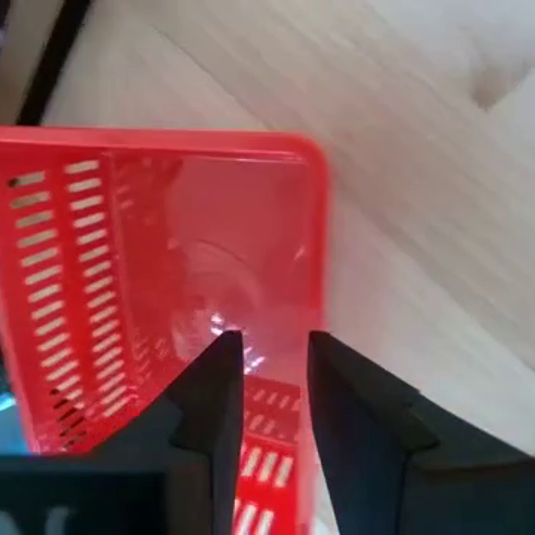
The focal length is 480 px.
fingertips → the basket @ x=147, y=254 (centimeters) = 9.7
